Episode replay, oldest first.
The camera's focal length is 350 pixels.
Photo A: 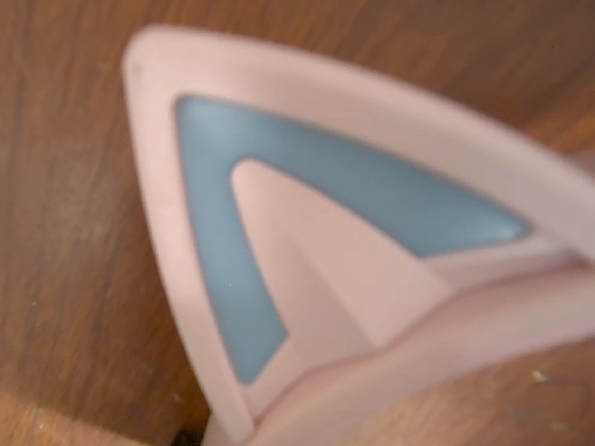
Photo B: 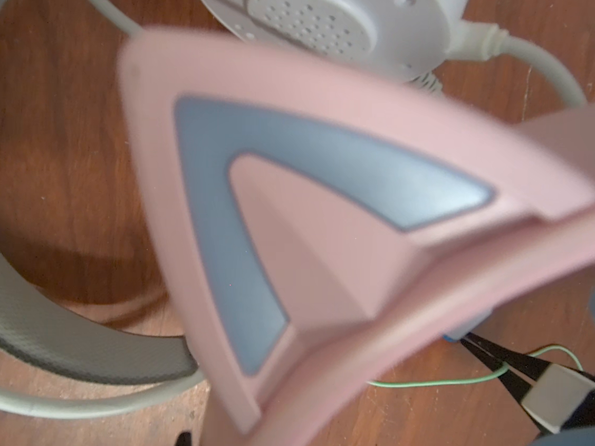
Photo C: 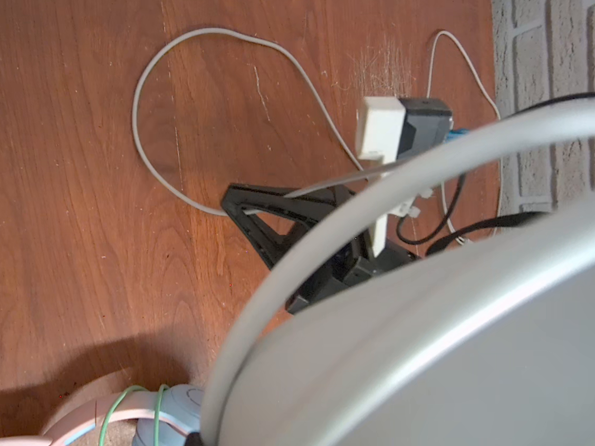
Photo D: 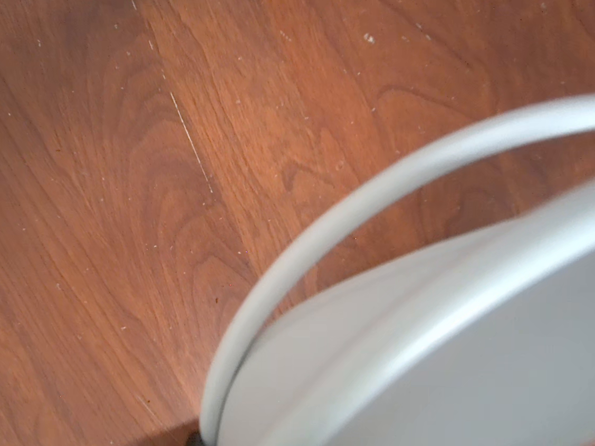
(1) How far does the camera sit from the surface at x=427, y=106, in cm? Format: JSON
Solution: {"answer_cm": 21.3}
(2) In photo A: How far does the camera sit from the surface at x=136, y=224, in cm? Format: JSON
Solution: {"answer_cm": 6.2}
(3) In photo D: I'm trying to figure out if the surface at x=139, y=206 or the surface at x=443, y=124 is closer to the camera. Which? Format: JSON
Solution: {"answer": "surface at x=139, y=206"}
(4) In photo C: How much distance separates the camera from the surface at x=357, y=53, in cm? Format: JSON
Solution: {"answer_cm": 47.0}
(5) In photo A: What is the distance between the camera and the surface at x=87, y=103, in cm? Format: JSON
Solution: {"answer_cm": 5.3}
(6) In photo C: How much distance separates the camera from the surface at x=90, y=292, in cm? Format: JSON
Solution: {"answer_cm": 25.3}
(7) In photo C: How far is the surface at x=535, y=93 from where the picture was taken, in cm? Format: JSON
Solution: {"answer_cm": 71.5}
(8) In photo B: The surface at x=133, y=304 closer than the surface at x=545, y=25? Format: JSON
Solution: {"answer": true}
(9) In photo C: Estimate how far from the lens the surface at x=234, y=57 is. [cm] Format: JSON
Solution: {"answer_cm": 34.9}
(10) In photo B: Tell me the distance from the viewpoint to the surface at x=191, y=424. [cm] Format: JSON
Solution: {"answer_cm": 20.3}
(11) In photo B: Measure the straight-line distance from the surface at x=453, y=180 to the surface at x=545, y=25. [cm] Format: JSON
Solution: {"answer_cm": 35.8}
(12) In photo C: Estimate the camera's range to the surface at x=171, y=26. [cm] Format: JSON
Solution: {"answer_cm": 30.5}
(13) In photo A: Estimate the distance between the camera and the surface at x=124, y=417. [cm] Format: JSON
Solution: {"answer_cm": 7.9}
